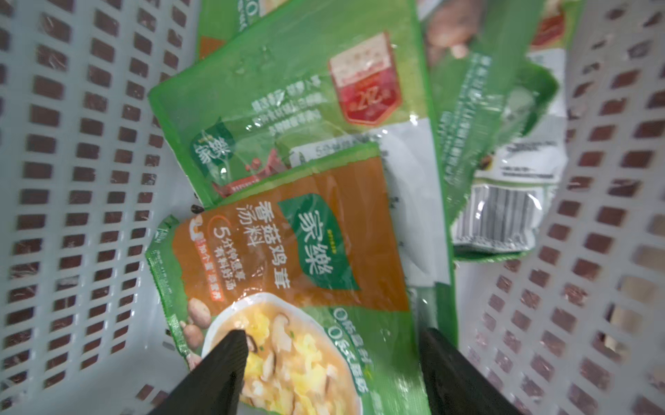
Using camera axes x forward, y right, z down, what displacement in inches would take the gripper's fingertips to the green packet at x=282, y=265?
(0.7, -1.0, -0.9)
